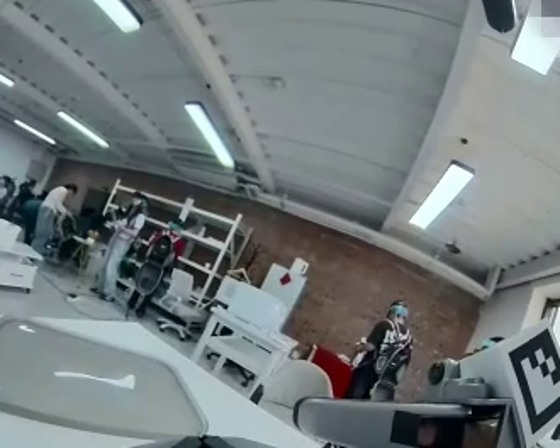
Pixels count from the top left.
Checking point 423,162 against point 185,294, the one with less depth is point 423,162.
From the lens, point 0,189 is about 3.29m away.
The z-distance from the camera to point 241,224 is 4.49m.
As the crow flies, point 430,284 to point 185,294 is 3.65m.
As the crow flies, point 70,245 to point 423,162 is 4.86m.
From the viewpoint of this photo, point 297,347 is 3.69m away.
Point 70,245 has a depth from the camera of 3.41m.
